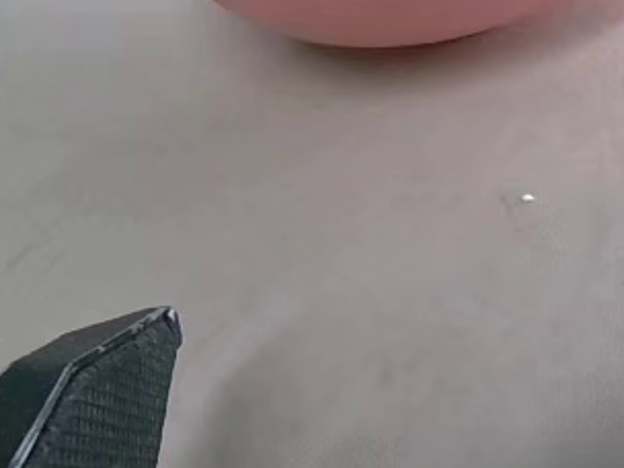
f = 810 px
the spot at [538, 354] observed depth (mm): 112
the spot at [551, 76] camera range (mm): 159
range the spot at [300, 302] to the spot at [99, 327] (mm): 44
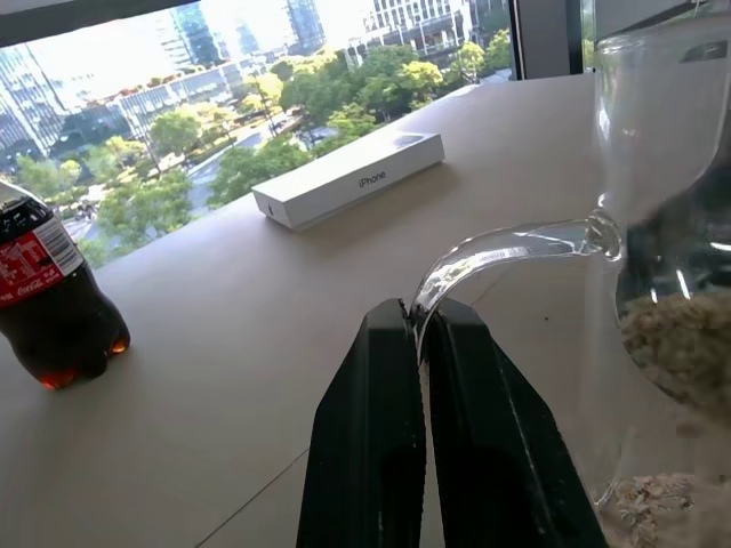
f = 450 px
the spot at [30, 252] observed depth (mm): 242
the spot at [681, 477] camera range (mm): 117
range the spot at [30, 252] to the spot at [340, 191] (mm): 237
